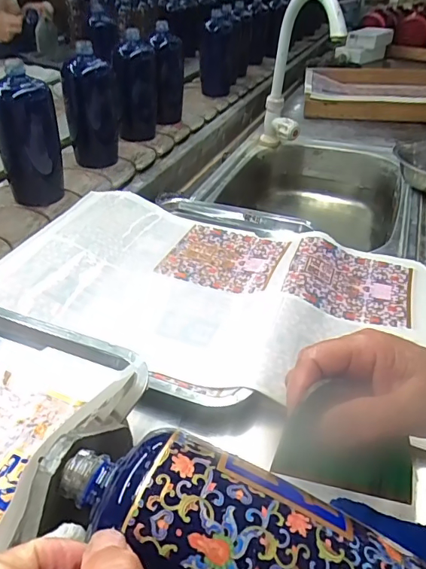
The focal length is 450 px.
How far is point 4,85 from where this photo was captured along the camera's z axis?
59.6 cm

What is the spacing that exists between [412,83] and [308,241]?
1192 mm

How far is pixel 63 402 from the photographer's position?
0.355 meters

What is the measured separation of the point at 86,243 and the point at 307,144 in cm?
59.7

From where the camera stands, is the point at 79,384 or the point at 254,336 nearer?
the point at 79,384

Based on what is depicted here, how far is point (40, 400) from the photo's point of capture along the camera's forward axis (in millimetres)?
355

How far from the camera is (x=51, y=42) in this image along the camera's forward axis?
157.6cm

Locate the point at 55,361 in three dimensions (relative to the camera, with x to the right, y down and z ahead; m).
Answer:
(-0.135, 0.066, 0.386)

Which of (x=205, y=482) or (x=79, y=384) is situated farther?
(x=79, y=384)

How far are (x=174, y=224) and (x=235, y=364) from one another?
0.995 feet

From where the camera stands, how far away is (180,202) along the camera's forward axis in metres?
0.687

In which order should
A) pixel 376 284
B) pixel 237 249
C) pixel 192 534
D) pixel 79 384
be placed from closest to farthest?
pixel 192 534 → pixel 79 384 → pixel 376 284 → pixel 237 249

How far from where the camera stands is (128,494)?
0.719ft

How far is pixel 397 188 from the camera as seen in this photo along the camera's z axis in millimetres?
832

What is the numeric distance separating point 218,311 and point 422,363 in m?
0.272

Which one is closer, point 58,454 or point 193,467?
point 193,467

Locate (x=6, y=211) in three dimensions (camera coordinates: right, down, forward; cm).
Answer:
(-30.2, -10.6, 65.8)

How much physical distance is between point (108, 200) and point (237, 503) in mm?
538

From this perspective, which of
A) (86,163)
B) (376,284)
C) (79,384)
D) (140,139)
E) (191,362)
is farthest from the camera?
(140,139)

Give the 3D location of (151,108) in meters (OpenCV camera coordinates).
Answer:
(-0.125, -0.359, 0.918)

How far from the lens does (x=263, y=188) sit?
0.987 meters

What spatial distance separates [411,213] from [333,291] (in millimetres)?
263

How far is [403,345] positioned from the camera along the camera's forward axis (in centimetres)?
26.2
